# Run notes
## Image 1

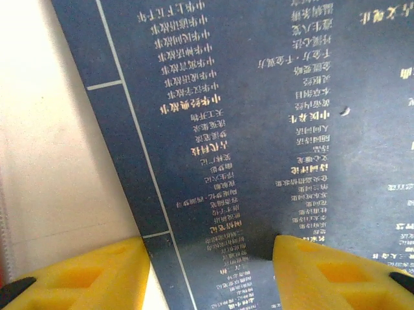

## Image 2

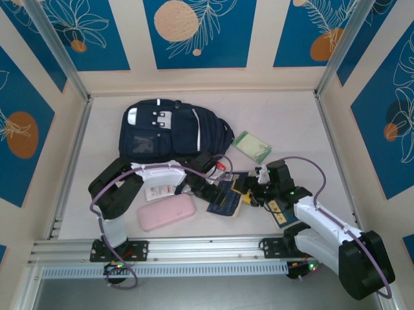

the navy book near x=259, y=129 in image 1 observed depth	75 millimetres.
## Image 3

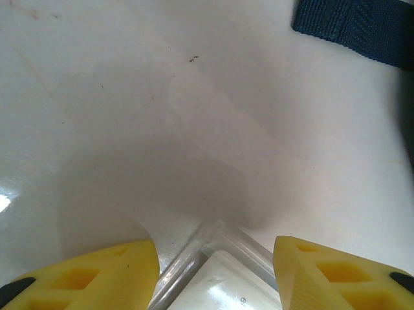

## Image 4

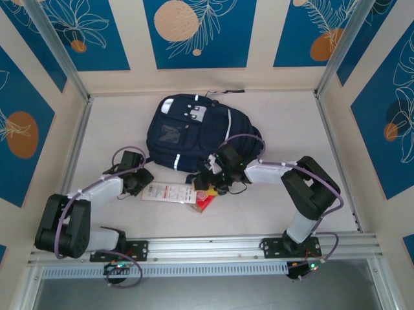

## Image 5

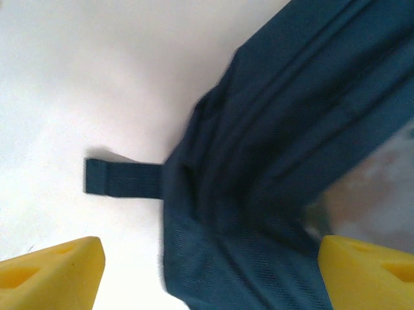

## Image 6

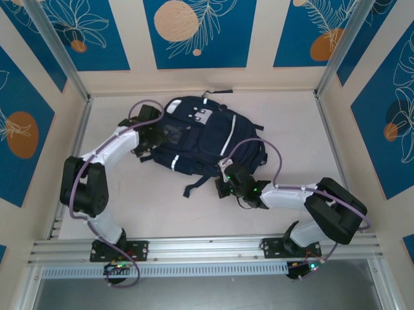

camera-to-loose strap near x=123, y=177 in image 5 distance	176 millimetres.
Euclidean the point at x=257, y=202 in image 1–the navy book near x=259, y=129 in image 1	25 millimetres.
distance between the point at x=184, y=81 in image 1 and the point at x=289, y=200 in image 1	51 millimetres.
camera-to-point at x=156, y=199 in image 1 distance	82 millimetres.
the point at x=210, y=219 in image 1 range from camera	87 millimetres.
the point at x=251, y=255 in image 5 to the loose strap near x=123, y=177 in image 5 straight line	100 millimetres.
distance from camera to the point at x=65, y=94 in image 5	167 millimetres.
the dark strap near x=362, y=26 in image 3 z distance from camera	94 millimetres.
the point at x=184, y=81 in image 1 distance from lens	69 millimetres.
